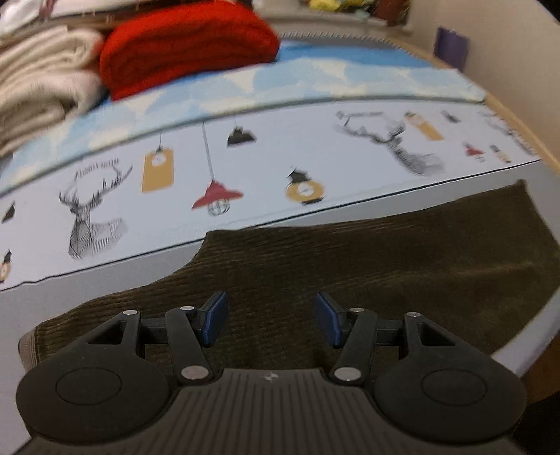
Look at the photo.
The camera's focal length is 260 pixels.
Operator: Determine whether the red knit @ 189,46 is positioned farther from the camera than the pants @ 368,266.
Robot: Yes.
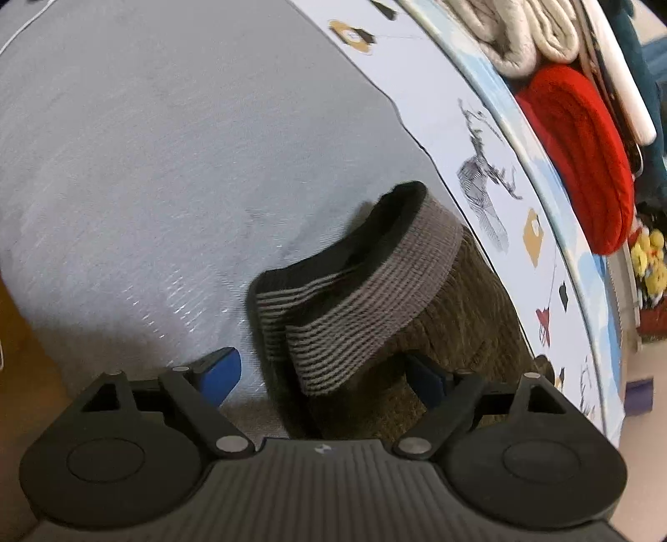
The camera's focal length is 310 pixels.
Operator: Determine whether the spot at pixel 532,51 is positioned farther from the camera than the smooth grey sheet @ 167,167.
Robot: Yes.
